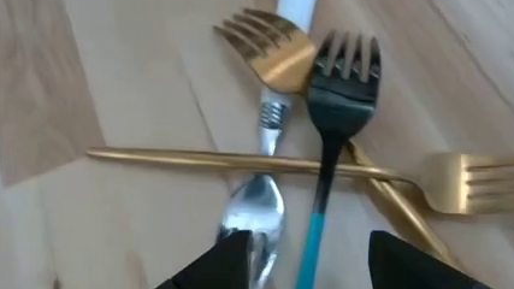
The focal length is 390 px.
If every pixel's x is replaced by the image width minus x, which side of the gold fork located at (485, 182) does the turquoise-handled fork located at (329, 143) land on, right or left?
=> right
Suppose the gold fork located at (485, 182) gets bumped leftward in the photo. Does that move it toward the centre?
=> yes
Measuring how far the silver spoon located at (250, 218) is from the turquoise-handled fork located at (329, 143), with the tape's end hooked on the turquoise-handled fork located at (329, 143), which way does the tape run across the photo: left or right?
=> left
